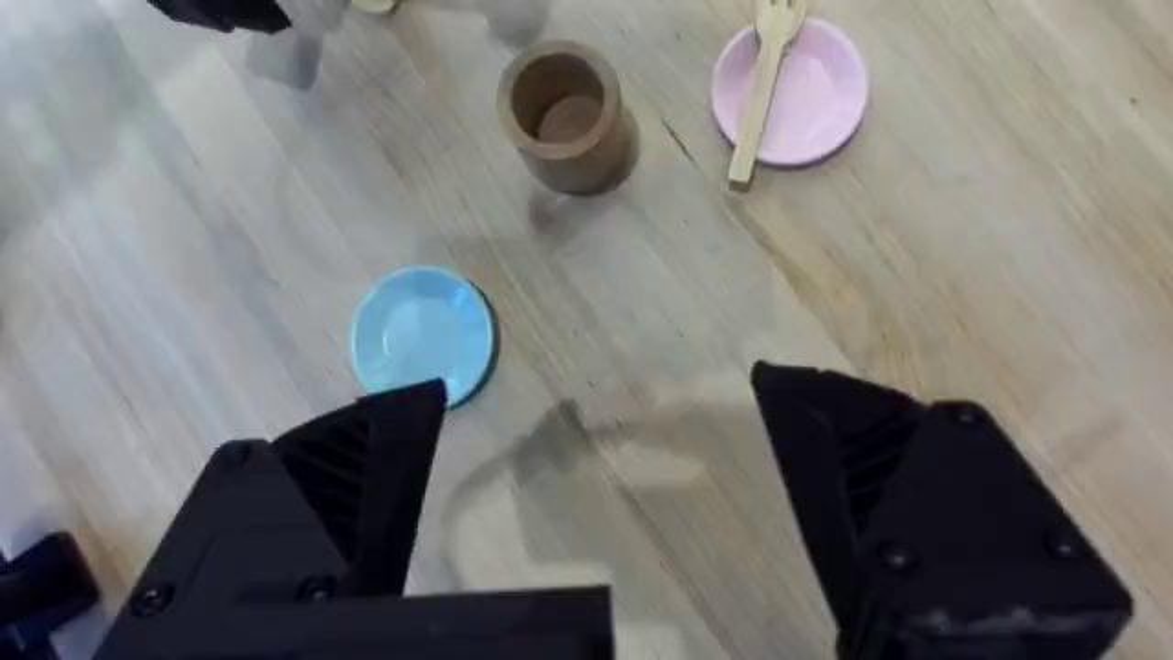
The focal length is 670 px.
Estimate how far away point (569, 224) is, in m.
0.364
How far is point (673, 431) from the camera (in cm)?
34.8
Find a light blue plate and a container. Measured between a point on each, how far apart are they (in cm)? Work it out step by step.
Light blue plate: at (422, 330), depth ≈ 36.5 cm
Container: at (563, 112), depth ≈ 36.4 cm
Difference in the image plane ≈ 14.1 cm
Depth difference = 36.5 − 36.4 = 0.1 cm
Straight-line distance = √(difference in the image plane² + depth difference²) = √(14.1² + 0.1²) = 14.1 cm
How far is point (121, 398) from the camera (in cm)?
38.4
